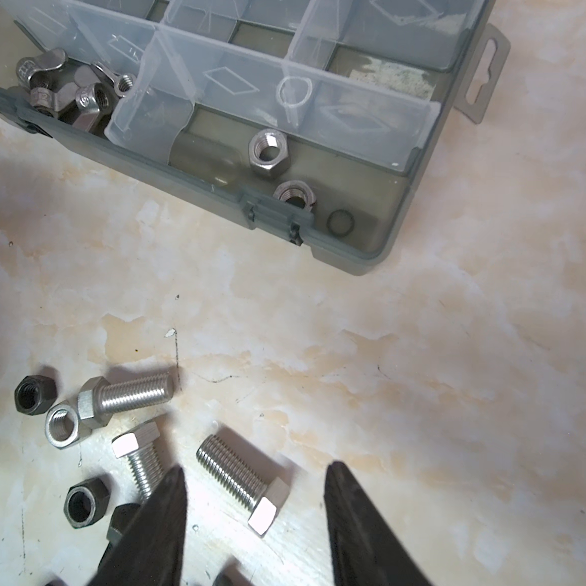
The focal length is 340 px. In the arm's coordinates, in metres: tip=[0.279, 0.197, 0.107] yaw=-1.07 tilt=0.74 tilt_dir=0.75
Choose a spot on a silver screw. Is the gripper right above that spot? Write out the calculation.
Silver screw: at (239, 486)
Where the gripper would land: (290, 431)
Offset right in the picture ~ -0.025 m
Offset up in the picture ~ -0.022 m
Picture right, in the arm's axes = (cos(yaw), sin(yaw)) = (cos(-1.07), sin(-1.07)) = (0.480, -0.877)
Picture up, in the arm's axes = (-sin(yaw), cos(yaw)) = (0.877, 0.480)
Move = offset right * picture right + offset up * picture up = -0.025 * (0.480, -0.877) + (-0.022) * (0.877, 0.480) = (-0.031, 0.011) m
Target = tip + move = (0.279, 0.197) + (-0.031, 0.011) = (0.248, 0.208) m
Length of the move = sqrt((-0.031)**2 + 0.011**2) = 0.033 m
Lined up (within 0.02 m)? 0.033 >= 0.02, so no
